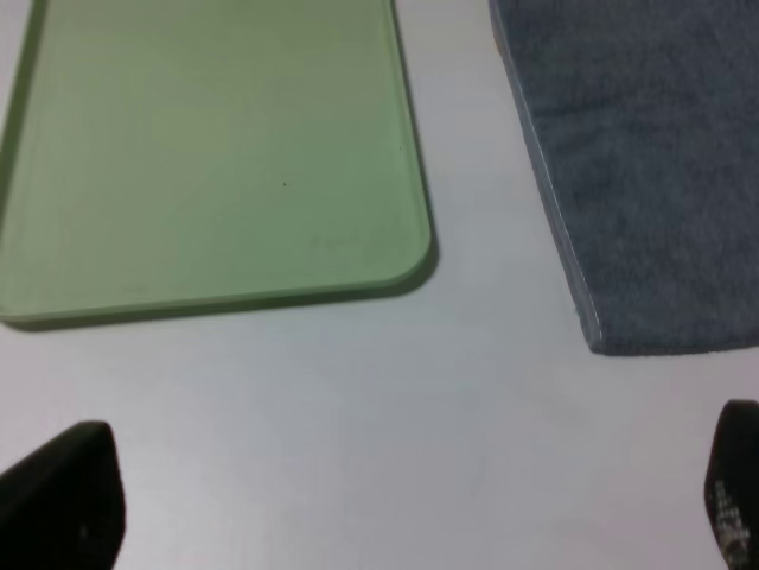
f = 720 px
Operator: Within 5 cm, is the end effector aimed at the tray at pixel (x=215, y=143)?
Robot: no
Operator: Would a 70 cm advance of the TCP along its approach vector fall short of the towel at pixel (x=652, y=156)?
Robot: no
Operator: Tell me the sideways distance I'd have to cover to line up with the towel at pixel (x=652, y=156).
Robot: right by 17 cm
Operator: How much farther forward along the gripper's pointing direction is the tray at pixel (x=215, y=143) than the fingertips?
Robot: 37 cm
